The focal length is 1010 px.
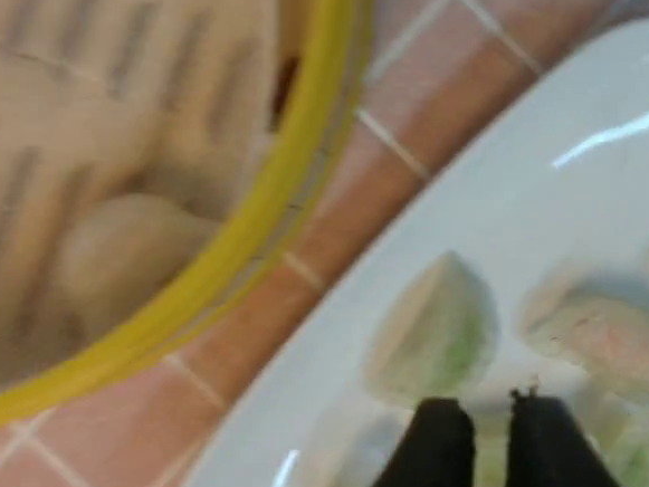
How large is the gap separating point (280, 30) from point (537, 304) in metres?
0.11

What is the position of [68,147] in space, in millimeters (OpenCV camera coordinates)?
(-65, -25, 273)

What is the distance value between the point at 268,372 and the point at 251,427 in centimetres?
1.7

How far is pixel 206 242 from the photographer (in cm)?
26.4

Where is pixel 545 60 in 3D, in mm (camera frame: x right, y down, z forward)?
(67, -56, 300)

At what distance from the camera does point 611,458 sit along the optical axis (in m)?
0.29

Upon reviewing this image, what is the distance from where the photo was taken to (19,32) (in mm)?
266

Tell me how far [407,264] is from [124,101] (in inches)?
3.52

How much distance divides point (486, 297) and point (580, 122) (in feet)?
0.19

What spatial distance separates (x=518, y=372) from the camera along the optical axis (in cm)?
29.5

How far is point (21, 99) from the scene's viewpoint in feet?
0.89

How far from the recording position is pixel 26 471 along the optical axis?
302mm

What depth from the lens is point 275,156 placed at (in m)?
0.25

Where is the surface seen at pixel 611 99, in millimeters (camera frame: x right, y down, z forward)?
(82, -41, 281)

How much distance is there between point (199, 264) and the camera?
0.25m

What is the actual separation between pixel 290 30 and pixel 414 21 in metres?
0.05

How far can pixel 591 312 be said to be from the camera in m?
0.29

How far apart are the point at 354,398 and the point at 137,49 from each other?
113mm
